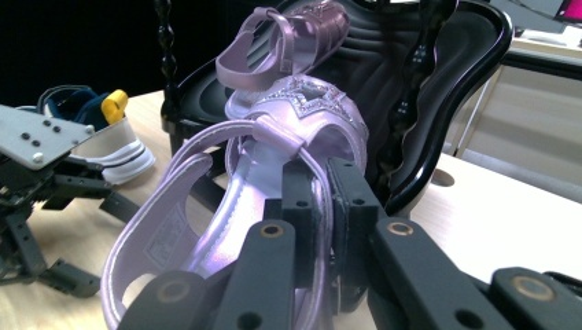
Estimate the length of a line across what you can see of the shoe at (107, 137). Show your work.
Real size ≈ 14.1 cm
Endpoints: (70, 86), (135, 176)
Apparent size = √((135 − 70)² + (176 − 86)²) = 111 px
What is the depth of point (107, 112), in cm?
32.8
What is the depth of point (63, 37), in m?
1.015
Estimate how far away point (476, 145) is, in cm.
159.7
